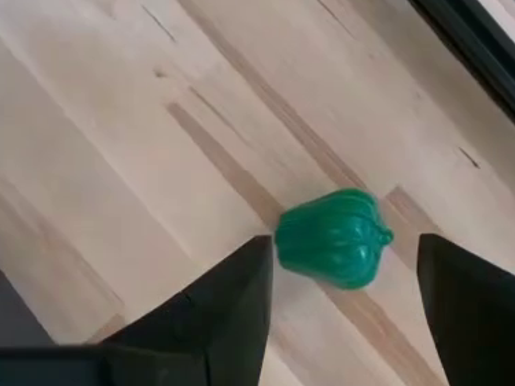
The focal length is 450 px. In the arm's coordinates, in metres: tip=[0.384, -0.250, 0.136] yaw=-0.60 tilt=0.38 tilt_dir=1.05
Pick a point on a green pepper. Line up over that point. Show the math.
Green pepper: pixel (333, 232)
Where the gripper would land: (339, 222)
Offset right in the picture ≈ -0.004 m
Offset up in the picture ≈ -0.005 m
Picture right, in the arm's axes = (cos(yaw), sin(yaw)) = (cos(-0.60), sin(-0.60)) = (0.825, -0.565)
Picture up, in the arm's axes = (-sin(yaw), cos(yaw)) = (0.565, 0.825)
Move = offset right * picture right + offset up * picture up = -0.004 * (0.825, -0.565) + (-0.005) * (0.565, 0.825) = (-0.006, -0.002) m
Goal = tip + move = (0.384, -0.250) + (-0.006, -0.002) = (0.378, -0.252) m
Length of the move = sqrt((-0.006)^2 + (-0.002)^2) = 0.006 m
Already lined up (within 0.02 m)? 0.006 < 0.02, so yes
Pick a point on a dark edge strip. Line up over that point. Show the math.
Dark edge strip: pixel (463, 25)
Where the gripper would land: (339, 222)
Offset right in the picture ≈ 0.064 m
Offset up in the picture ≈ 0.101 m
Picture right, in the arm's axes = (cos(yaw), sin(yaw)) = (cos(-0.60), sin(-0.60)) = (0.825, -0.565)
Picture up, in the arm's axes = (-sin(yaw), cos(yaw)) = (0.565, 0.825)
Move = offset right * picture right + offset up * picture up = 0.064 * (0.825, -0.565) + 0.101 * (0.565, 0.825) = (0.110, 0.047) m
Goal = tip + move = (0.384, -0.250) + (0.110, 0.047) = (0.494, -0.203) m
Length of the move = sqrt(0.110^2 + 0.047^2) = 0.120 m
Already lined up (within 0.02 m)? 0.120 >= 0.02, so no
